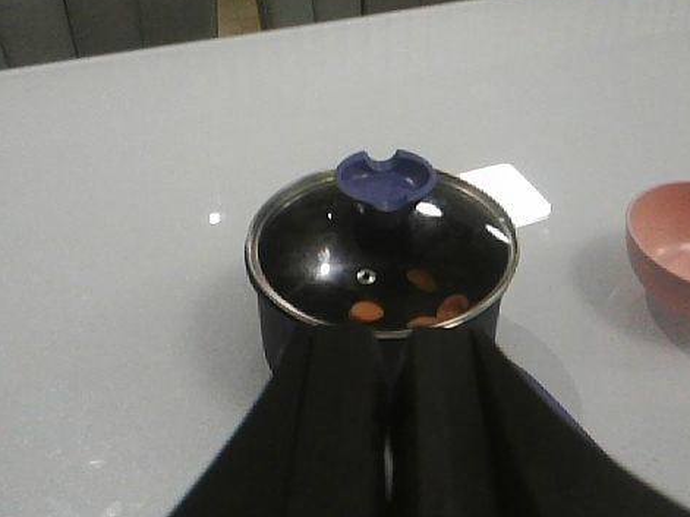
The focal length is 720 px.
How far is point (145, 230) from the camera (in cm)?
59.8
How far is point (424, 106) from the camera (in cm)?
78.6
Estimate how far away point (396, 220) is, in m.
0.434
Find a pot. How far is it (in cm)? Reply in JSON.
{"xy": [320, 232], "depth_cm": 45.0}
